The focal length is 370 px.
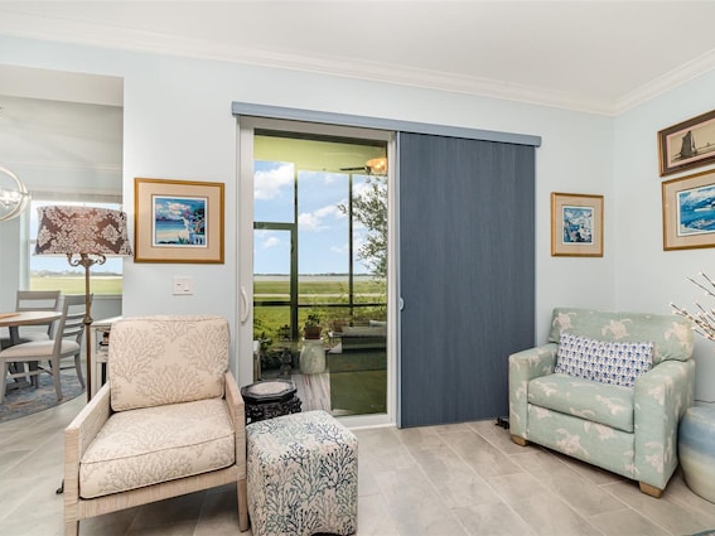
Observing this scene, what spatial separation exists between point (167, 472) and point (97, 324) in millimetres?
1127

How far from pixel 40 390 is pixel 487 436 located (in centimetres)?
436

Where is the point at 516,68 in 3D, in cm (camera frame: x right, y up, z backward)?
(118, 148, -272)

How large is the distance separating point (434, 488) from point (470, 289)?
1450 mm

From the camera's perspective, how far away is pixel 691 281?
2599 millimetres

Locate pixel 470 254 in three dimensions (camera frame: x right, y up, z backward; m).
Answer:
(0.90, 0.11, -2.91)

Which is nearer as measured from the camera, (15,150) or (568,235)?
(568,235)

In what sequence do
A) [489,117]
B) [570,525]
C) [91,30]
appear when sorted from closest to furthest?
1. [570,525]
2. [91,30]
3. [489,117]

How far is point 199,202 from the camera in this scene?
250cm

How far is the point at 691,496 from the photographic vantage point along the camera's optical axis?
191 centimetres

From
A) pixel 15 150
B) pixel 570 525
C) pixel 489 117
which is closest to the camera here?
pixel 570 525

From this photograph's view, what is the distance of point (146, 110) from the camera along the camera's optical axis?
242 centimetres

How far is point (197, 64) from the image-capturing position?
8.22 feet

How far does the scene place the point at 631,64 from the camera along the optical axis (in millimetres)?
2626

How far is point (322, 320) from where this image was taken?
2888mm

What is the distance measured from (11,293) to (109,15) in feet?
15.5

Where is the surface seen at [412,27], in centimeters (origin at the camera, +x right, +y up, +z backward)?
(34, 148, -227)

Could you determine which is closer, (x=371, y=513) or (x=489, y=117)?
(x=371, y=513)

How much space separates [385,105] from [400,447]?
2.46 m

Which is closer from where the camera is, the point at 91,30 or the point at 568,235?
the point at 91,30

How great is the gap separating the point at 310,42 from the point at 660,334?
2.99 meters

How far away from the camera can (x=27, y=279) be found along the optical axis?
5364 millimetres

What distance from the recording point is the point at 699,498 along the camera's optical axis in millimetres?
1891
